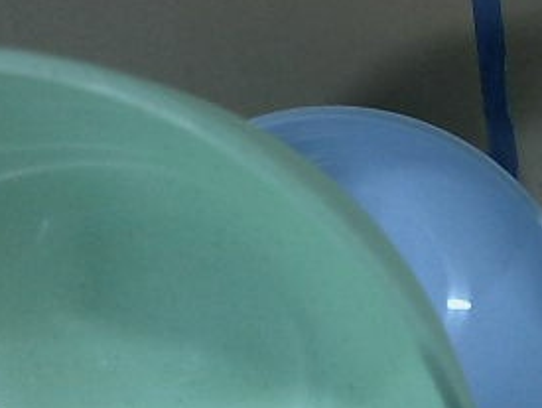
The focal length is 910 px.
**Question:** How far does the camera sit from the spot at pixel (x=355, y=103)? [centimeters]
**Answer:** about 33.1 centimeters

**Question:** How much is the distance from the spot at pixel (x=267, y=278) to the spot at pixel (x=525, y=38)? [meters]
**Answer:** about 0.180 meters

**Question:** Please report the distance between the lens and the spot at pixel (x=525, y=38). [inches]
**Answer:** about 12.4 inches

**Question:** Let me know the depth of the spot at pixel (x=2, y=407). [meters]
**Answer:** about 0.195 meters

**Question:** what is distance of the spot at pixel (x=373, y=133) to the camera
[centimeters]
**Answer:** about 27.2 centimeters

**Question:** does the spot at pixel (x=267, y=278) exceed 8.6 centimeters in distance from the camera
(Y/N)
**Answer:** Y

